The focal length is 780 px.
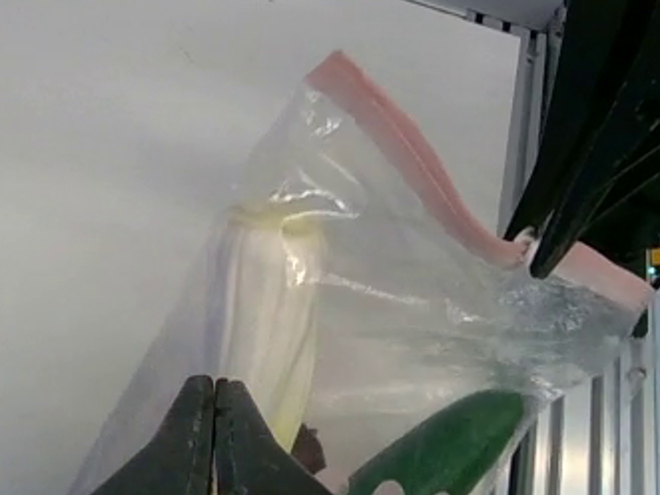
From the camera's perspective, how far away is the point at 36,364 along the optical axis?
19.41 inches

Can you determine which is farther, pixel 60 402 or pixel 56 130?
pixel 56 130

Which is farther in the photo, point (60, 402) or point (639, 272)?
point (639, 272)

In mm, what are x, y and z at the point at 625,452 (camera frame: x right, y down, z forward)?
(207, 146, 571)

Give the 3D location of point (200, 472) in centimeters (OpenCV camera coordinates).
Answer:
(-1.6, 2.8, 9.6)

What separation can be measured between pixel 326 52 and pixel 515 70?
0.189 meters

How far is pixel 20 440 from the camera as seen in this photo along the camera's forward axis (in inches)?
18.15

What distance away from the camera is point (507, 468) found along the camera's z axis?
1.780ft

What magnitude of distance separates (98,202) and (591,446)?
400 millimetres

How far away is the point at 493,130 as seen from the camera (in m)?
0.735

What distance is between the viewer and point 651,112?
11.11 inches

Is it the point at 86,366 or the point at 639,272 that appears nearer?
the point at 86,366

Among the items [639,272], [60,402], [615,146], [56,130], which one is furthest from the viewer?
[639,272]

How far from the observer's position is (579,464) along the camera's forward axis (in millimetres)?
556

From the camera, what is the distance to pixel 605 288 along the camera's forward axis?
1.148ft

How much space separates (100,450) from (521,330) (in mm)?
267

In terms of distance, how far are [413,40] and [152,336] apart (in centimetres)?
41.8

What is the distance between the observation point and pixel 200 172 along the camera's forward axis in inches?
24.53

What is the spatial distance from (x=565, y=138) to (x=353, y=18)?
0.517 m

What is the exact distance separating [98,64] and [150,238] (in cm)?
18.9

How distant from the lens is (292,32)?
74.8cm

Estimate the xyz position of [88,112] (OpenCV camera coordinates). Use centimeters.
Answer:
(-20.0, -11.1, 63.1)

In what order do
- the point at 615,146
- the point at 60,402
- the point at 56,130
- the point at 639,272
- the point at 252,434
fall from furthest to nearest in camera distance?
the point at 639,272 > the point at 56,130 > the point at 60,402 > the point at 615,146 > the point at 252,434
